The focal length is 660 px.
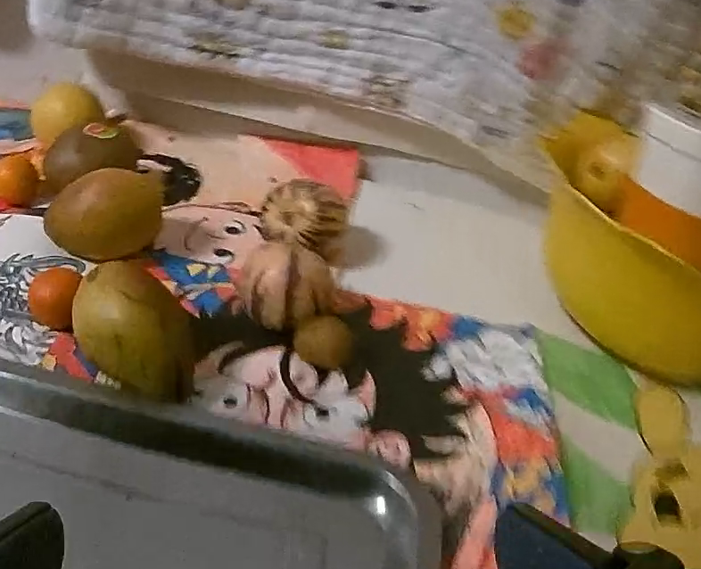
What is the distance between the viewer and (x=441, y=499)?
11.44 inches

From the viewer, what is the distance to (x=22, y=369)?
28.5 cm

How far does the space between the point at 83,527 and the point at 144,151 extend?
1.105ft

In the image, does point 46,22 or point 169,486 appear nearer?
point 169,486

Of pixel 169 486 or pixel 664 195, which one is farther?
pixel 664 195

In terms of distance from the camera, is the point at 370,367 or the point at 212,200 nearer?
the point at 370,367

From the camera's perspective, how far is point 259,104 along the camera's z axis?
1.603 ft

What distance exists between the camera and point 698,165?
1.124 feet

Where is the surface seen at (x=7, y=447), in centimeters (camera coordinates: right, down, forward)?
(-15.2, 7.1, 26.2)

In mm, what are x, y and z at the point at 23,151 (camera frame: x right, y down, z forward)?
(-252, -110, 471)

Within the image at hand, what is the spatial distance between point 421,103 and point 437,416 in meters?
0.23

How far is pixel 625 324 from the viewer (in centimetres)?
37.5

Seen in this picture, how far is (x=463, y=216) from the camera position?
0.51m

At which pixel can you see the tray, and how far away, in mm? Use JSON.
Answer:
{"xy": [58, 474], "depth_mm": 259}

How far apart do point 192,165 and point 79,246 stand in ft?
0.51

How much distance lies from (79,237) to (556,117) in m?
0.33

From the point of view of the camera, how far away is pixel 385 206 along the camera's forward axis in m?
0.50

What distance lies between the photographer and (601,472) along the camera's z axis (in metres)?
0.32
